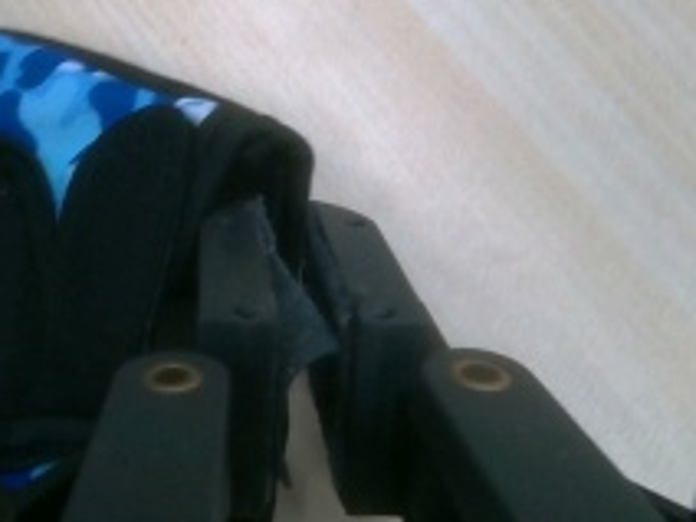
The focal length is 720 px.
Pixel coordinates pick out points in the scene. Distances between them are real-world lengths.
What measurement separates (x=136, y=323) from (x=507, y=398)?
0.139 ft

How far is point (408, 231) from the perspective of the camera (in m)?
0.128

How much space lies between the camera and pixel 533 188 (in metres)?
0.131

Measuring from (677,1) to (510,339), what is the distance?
0.071m

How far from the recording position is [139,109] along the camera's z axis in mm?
103

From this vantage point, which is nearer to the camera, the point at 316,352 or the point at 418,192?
the point at 316,352

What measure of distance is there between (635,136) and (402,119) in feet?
0.130

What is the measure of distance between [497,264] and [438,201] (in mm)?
14

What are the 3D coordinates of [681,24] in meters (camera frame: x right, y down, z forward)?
(0.059, -0.043, 0.139)

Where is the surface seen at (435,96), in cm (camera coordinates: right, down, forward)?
(1.5, -3.0, 13.5)

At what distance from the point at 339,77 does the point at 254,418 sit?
0.261 feet

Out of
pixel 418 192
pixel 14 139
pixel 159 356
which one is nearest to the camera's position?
pixel 159 356

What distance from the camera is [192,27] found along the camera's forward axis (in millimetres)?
138

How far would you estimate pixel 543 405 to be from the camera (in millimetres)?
69

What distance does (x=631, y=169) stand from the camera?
0.433 ft

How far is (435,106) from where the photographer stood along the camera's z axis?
0.134 m

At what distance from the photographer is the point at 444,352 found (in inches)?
2.97

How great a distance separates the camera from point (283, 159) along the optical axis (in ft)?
0.307

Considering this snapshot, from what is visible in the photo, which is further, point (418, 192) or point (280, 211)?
point (418, 192)

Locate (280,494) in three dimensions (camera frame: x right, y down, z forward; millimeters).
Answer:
(-11, 37, 116)

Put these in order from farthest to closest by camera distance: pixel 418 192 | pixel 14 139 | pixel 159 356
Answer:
pixel 418 192 > pixel 14 139 > pixel 159 356

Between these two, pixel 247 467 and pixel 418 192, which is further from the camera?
pixel 418 192

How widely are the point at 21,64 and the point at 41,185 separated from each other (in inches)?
1.27
